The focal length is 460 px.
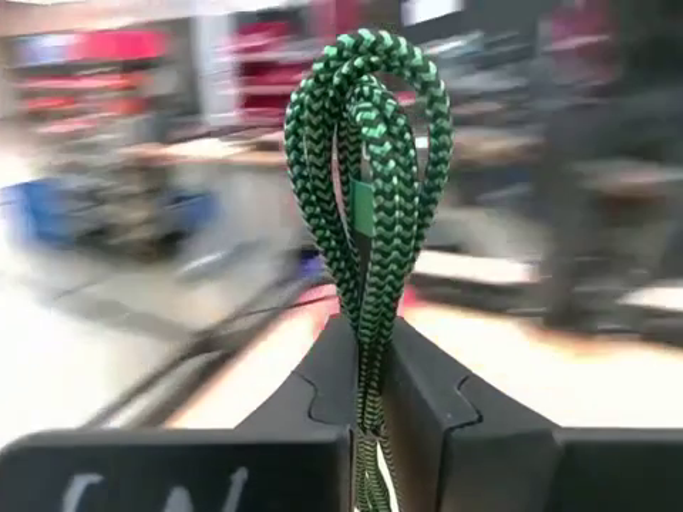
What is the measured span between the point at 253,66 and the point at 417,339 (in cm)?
335.9

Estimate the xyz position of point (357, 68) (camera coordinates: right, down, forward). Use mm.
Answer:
(3, -33, 81)

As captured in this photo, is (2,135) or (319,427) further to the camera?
(2,135)

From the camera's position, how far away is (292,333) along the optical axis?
0.62 metres

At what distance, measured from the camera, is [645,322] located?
587 millimetres

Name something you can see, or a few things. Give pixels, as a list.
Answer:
- coiled green USB cable (367,171)

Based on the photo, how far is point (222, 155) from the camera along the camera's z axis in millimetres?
2347

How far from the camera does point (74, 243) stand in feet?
10.79

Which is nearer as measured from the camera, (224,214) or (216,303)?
(216,303)

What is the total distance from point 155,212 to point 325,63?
3.10 meters

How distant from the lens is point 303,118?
8.4cm

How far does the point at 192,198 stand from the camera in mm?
3204

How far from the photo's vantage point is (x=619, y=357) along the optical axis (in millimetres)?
551

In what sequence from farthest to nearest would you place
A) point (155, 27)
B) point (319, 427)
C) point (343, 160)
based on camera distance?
point (155, 27), point (343, 160), point (319, 427)

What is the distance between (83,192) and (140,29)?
1.15 metres

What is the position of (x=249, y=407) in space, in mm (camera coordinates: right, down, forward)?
(-98, 161, 486)

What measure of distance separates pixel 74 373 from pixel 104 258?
136.8cm

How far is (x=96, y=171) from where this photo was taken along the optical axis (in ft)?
9.68
